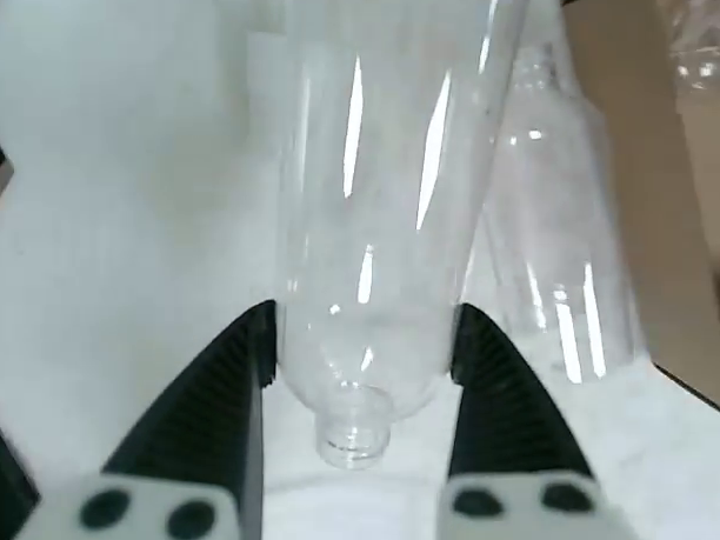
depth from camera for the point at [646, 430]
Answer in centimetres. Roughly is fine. Roughly 23 cm.
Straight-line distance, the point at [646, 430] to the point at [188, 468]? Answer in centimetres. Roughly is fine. approx 22 cm
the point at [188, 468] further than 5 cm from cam yes
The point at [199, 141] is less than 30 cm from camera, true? yes
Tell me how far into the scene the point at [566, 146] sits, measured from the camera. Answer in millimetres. It's roughly 193 mm from the lens.
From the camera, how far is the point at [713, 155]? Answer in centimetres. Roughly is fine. I'd estimate 21 cm.
